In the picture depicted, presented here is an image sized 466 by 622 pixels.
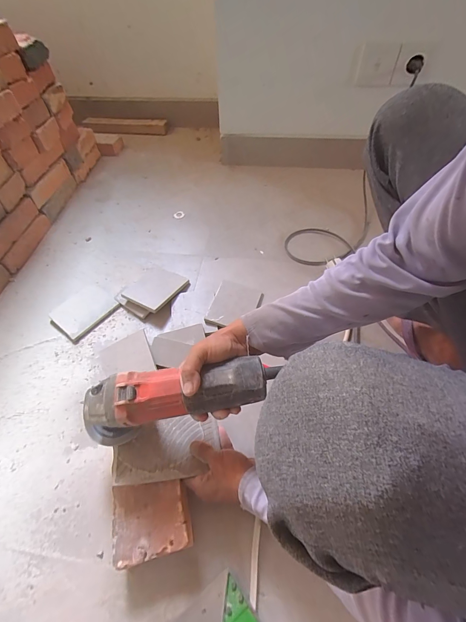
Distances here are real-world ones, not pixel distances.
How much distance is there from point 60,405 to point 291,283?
52.5 centimetres

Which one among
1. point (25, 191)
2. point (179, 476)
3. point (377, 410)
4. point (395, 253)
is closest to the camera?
point (377, 410)

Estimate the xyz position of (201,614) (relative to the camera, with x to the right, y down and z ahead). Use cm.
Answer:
(-3.9, 37.1, 38.3)

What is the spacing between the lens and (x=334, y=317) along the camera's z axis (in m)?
0.378

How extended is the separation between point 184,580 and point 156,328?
0.396m

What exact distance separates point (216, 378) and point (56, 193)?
74.1 cm

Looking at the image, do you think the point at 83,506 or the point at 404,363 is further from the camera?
the point at 83,506

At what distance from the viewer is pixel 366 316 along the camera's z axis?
375 millimetres

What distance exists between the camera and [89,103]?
1.021 metres

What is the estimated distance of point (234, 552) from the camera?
0.425 meters

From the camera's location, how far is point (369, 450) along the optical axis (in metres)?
0.137

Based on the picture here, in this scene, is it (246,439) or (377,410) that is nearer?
(377,410)

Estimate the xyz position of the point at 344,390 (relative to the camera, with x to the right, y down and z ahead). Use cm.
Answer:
(5.5, 3.9, 15.2)

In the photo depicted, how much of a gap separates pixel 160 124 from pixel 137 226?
52.9 cm

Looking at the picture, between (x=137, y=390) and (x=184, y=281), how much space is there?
1.155 ft

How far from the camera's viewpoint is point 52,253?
738 millimetres

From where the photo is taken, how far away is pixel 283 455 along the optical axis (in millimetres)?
163

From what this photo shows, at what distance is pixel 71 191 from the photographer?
2.822 ft

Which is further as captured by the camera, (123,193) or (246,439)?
(123,193)

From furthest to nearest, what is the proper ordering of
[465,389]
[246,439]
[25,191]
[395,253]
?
[25,191], [246,439], [395,253], [465,389]

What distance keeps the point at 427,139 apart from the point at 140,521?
59.0 centimetres

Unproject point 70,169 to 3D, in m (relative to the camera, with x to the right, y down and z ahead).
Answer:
(-0.460, -0.401, 0.845)

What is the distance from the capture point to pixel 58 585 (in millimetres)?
408
